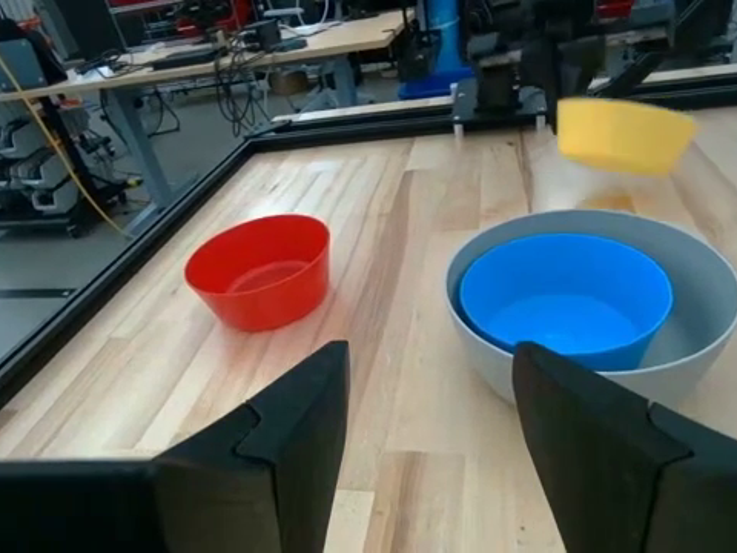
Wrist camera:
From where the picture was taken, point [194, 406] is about 0.33 meters away.
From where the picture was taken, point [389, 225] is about 0.49 meters away.
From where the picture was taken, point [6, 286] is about 2.44 meters away.
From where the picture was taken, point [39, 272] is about 2.50 meters away.
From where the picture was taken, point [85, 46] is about 3.84 meters away.
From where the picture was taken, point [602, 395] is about 0.08 meters away.
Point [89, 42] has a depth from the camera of 3.87 meters.
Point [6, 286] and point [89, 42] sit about 2.36 meters from each other.
